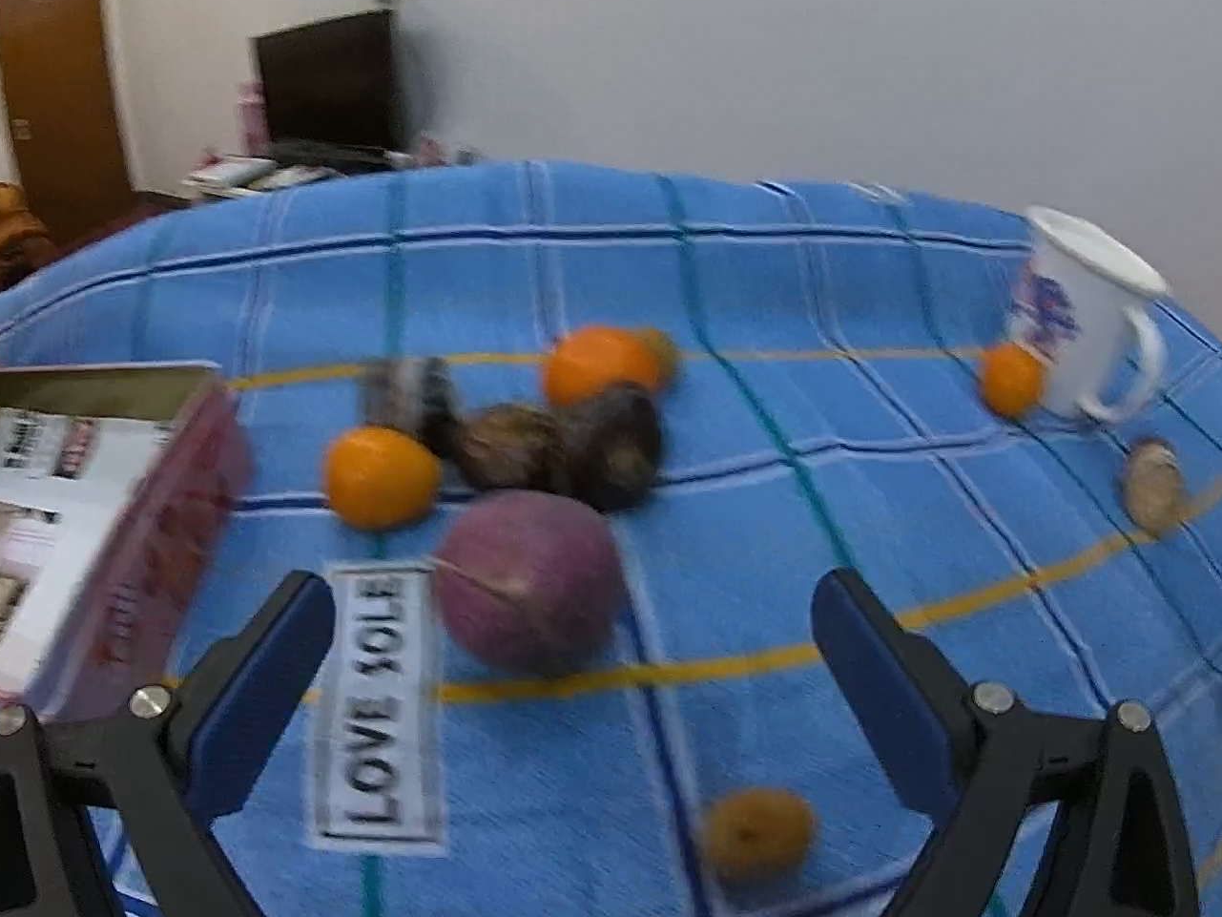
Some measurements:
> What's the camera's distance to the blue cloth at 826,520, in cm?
19.4 centimeters.
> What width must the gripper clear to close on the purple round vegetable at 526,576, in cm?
4.7 centimeters.
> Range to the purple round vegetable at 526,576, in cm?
12.8 centimeters.
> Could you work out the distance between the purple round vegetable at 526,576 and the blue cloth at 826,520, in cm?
12.2 centimeters.
